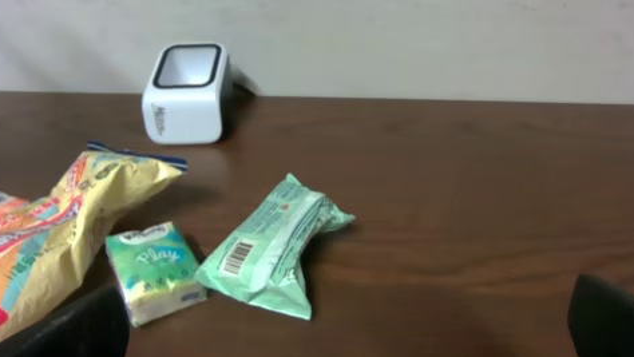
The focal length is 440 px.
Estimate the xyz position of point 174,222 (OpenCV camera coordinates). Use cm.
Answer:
(-12.6, 3.9, 39.5)

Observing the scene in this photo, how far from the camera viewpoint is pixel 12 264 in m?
0.281

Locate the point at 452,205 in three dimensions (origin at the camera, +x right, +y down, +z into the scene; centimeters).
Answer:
(12.5, 2.4, 39.1)

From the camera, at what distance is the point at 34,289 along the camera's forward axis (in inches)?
10.91

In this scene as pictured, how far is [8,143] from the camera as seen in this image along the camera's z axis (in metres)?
0.543

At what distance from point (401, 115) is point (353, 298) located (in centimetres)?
30.9

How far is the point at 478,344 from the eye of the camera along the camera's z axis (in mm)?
272

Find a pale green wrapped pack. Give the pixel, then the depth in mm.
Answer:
(274, 246), 305 mm

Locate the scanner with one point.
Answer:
[186,91]

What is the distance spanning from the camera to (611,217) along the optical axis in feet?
1.192

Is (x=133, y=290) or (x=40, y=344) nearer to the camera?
(x=40, y=344)

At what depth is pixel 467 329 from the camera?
281 millimetres

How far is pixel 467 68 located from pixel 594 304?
1.750ft

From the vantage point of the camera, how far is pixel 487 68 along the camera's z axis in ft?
1.845

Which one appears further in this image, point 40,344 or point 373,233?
point 373,233

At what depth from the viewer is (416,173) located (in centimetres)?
44.0

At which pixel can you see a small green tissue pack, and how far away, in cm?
(154, 276), 29.5 cm

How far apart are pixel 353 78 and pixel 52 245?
16.43 inches

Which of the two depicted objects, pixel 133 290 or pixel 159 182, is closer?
pixel 133 290

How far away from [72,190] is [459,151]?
37.7 centimetres
